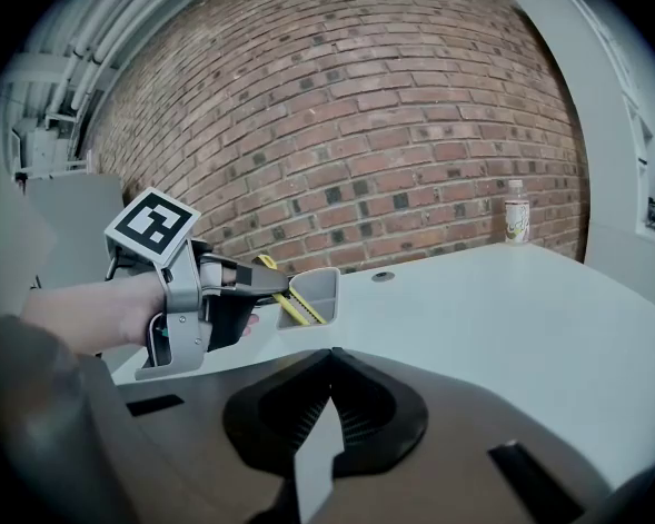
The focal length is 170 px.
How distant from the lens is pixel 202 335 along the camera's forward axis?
0.407ft

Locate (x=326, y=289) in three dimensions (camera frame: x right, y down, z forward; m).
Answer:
(-0.002, 0.051, 0.302)

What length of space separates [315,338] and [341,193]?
0.376 meters

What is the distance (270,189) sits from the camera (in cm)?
46.2

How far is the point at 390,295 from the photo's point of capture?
1.057 ft

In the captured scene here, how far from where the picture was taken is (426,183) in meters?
0.394

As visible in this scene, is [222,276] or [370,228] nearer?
[222,276]

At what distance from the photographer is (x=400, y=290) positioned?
32.6 centimetres

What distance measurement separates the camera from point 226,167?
1.491ft

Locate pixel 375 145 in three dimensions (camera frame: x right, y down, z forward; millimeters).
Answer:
(124, -310, 384)

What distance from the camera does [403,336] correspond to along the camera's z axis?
0.706 feet

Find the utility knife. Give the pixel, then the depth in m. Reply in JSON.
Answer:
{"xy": [296, 307], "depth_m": 0.218}

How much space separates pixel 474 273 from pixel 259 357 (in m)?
0.456

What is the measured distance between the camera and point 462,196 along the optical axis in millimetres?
385

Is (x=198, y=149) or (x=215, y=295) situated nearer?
(x=215, y=295)

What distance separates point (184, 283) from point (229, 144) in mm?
544

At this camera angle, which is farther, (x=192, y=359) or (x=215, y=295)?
(x=215, y=295)

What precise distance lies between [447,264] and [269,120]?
24.81 inches
